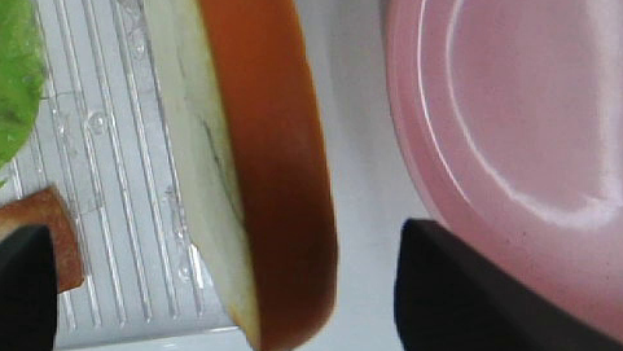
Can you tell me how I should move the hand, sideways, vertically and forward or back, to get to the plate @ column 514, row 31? 4.2 inches to the right, 0.5 inches up and 4.9 inches forward.
